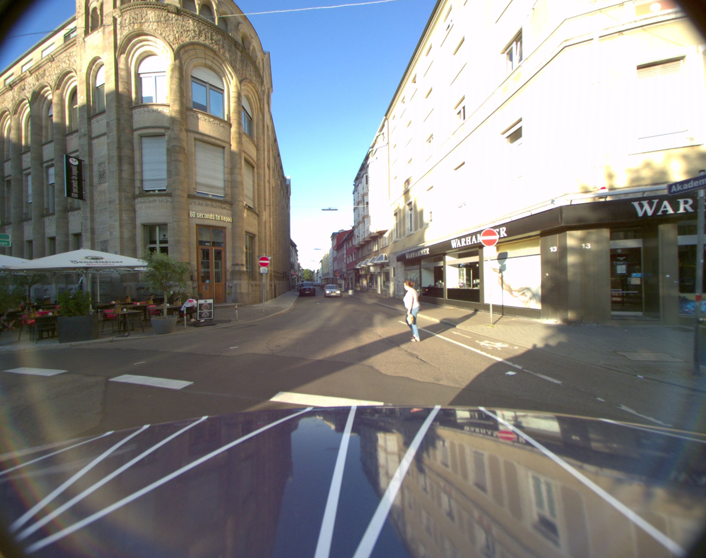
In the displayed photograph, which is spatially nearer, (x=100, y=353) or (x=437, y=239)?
(x=100, y=353)

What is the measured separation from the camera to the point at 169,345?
7494 mm

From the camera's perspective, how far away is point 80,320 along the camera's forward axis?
25.7 ft

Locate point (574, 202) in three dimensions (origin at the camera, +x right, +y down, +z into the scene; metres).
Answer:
(6.13, -2.20, 6.89)

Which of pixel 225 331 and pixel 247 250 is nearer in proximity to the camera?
pixel 225 331

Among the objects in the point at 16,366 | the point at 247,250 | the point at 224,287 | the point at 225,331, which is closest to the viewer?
the point at 16,366

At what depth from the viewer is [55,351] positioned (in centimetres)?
736

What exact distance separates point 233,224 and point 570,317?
18209mm

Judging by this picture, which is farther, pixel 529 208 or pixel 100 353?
pixel 529 208

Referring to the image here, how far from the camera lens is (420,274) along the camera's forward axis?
1755 centimetres

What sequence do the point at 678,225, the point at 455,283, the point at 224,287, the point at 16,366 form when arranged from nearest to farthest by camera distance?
the point at 16,366 → the point at 678,225 → the point at 455,283 → the point at 224,287

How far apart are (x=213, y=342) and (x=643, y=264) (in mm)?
13192

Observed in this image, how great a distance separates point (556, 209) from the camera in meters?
7.89

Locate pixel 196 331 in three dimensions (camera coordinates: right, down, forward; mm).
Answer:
(-6239, 1976, 9776)

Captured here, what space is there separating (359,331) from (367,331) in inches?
10.9

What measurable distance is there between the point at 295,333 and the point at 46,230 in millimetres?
24730

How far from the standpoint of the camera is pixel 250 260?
65.3 feet

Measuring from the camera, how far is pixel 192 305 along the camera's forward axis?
1060 centimetres

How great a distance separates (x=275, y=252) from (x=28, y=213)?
19569mm

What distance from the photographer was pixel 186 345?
7365 mm

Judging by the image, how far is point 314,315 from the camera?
1309 centimetres

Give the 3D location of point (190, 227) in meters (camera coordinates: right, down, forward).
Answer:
(-10.15, -3.37, 15.39)

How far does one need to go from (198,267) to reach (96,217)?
751 cm
